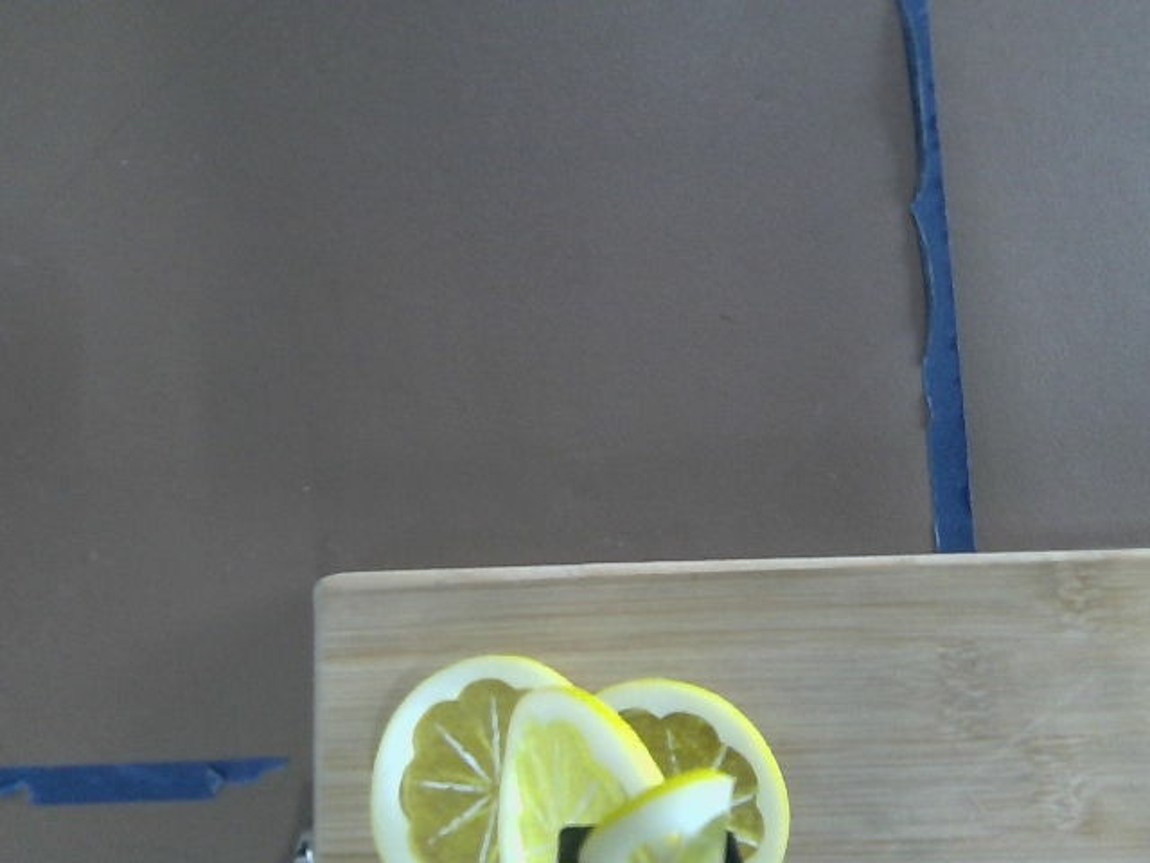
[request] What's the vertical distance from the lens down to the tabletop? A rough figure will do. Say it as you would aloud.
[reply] twenty-two centimetres
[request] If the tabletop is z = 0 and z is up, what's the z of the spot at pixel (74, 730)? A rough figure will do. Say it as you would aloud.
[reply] zero centimetres
